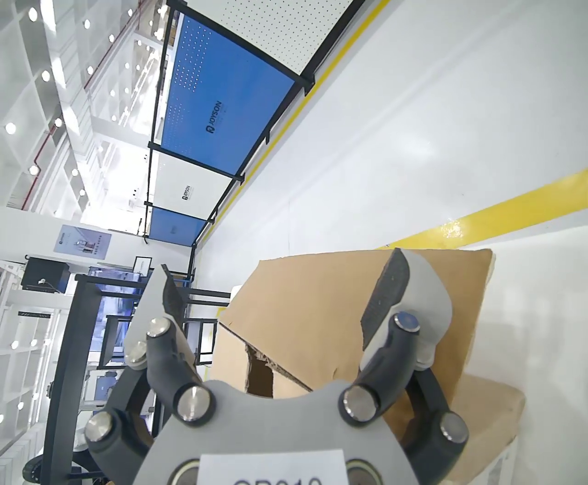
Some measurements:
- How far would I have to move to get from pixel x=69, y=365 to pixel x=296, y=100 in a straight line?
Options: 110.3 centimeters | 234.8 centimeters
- 234.8 centimeters
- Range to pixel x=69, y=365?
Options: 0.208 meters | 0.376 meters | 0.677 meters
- 0.677 meters
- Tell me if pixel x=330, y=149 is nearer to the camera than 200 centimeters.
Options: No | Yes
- Yes
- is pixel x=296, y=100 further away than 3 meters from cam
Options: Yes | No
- No
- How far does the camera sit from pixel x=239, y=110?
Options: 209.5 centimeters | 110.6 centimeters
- 209.5 centimeters
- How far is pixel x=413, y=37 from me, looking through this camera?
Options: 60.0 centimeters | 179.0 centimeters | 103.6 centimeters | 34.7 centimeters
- 103.6 centimeters
